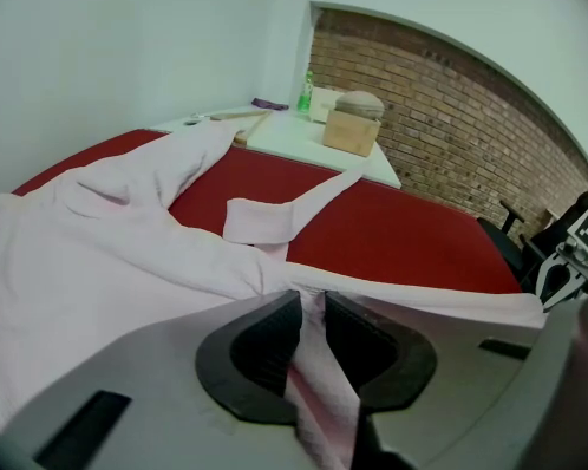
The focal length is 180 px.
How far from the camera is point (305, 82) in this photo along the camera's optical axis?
2.213 feet

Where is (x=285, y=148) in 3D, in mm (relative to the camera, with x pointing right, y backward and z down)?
(-19, -320, -168)

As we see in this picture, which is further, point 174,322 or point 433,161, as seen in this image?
point 433,161

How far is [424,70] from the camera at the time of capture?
619 mm

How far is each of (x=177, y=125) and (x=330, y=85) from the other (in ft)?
3.22

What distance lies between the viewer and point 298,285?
121 millimetres

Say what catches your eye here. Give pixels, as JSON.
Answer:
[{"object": "pink cloth", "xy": [309, 380]}]

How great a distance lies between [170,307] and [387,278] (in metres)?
0.17

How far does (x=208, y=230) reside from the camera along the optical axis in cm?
14.9

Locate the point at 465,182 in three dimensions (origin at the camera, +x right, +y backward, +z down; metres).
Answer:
(1.272, -0.945, -0.345)

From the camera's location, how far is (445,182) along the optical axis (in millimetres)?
1003

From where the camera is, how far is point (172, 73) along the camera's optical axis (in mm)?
329

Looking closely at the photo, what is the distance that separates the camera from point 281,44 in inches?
24.25

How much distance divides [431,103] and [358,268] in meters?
1.29

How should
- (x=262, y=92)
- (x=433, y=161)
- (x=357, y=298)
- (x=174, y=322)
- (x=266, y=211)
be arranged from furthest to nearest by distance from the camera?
(x=433, y=161)
(x=262, y=92)
(x=266, y=211)
(x=357, y=298)
(x=174, y=322)

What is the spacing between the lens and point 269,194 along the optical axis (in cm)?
20.1

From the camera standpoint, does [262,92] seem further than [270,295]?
Yes

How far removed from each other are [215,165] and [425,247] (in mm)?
291
